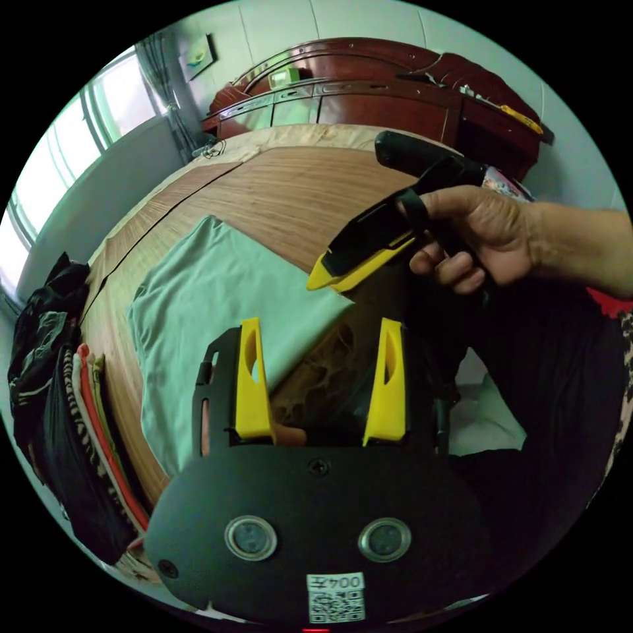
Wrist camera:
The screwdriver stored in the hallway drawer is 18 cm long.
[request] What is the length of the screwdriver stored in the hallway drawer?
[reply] The screwdriver is 18 cm long.
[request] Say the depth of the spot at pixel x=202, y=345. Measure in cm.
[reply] 25.5 centimeters
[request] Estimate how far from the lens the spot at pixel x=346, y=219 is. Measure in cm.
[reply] 37.1 centimeters
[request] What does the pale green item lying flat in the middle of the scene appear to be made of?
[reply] It appears to be made of soft fabric.
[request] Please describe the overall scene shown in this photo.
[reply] The photo is a circular wide-angle view of a bedroom, with a gripper that has yellow fingers in the foreground and a person's hand holding another yellow-tipped device. A pale green cloth lies on a bed with a striped brown surface, and dark and colourful fabrics are piled along the left side. A glossy reddish-brown headboard stands at the back, and bright windows with a curtain are on the left.
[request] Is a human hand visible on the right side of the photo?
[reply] Yes, a human hand is visible on the right side.
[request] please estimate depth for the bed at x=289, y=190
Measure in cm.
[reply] 47.5 centimeters
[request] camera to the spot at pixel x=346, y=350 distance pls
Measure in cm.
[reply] 29.1 centimeters
